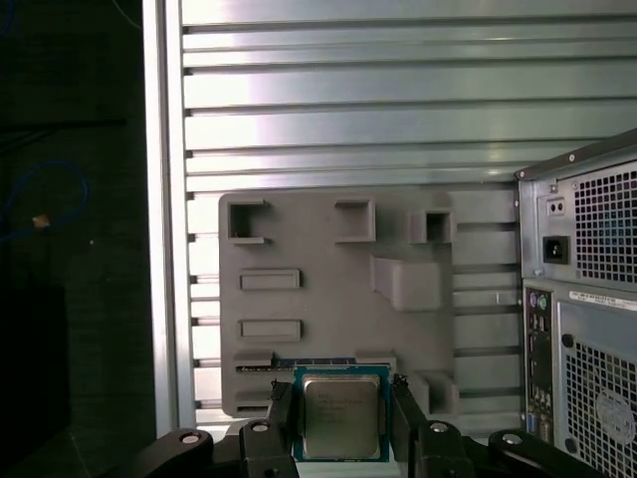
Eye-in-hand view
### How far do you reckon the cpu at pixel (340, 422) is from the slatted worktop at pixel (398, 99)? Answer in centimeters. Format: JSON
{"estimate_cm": 31.5}

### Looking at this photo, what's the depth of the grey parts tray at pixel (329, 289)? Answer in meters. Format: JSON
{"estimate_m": 0.366}

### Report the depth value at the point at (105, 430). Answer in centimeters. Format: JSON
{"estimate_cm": 120.4}

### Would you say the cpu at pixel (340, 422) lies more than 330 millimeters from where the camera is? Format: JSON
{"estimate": false}

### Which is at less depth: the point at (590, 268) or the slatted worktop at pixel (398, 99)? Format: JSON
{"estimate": "point at (590, 268)"}

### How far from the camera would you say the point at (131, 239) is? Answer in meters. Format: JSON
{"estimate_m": 1.214}

